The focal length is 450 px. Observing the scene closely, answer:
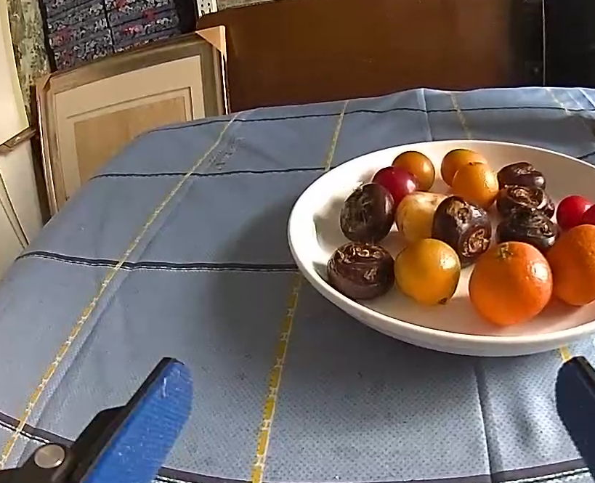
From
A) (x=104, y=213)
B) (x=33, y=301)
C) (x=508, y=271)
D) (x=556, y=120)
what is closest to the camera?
(x=508, y=271)

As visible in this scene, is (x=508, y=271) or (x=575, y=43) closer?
(x=508, y=271)

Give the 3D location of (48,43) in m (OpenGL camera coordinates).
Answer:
(-0.881, 0.656, -1.252)

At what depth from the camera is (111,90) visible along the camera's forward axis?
3.835 ft

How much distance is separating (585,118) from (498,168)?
26.0 centimetres

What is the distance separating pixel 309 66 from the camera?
1.141 m

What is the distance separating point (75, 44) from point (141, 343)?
136.7cm

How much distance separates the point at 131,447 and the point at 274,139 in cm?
48.2

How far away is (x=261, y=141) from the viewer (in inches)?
21.13

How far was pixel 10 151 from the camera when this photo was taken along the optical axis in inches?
46.20

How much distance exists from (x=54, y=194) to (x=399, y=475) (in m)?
1.425

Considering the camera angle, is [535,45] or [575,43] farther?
[535,45]

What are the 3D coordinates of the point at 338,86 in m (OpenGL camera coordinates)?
(0.103, 0.416, -1.155)

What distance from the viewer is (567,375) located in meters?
0.090

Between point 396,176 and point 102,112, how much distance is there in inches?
44.90

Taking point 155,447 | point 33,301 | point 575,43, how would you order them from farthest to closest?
point 575,43
point 33,301
point 155,447

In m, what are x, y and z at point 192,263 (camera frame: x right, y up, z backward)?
(-0.082, -0.017, -0.339)

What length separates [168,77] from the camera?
1.139m

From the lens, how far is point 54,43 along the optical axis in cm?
124.6

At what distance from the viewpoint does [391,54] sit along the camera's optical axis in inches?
43.23

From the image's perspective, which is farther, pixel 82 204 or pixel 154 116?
pixel 154 116

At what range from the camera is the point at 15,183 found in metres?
1.210

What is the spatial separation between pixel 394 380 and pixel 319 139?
353 millimetres
